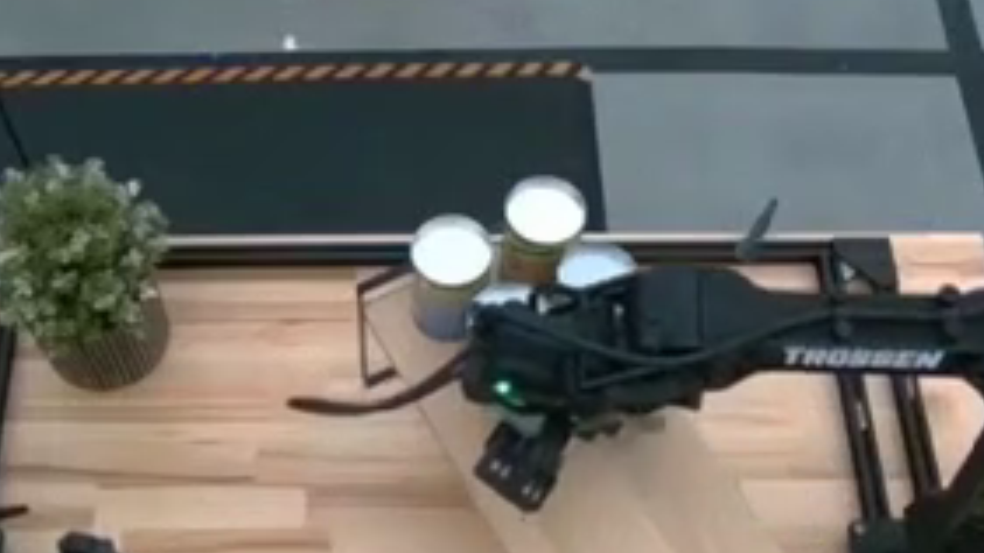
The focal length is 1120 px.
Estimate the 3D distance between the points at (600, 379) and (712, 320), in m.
0.075
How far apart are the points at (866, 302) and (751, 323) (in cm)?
7.1
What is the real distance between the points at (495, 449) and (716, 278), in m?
0.216
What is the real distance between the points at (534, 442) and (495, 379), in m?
0.126
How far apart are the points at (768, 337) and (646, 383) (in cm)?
7.5
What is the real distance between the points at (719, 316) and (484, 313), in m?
0.152
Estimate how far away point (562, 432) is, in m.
0.833
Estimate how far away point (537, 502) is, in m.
0.811
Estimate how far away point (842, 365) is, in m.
0.665
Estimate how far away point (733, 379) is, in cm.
67.4
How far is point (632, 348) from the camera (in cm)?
66.4
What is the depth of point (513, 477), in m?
0.808
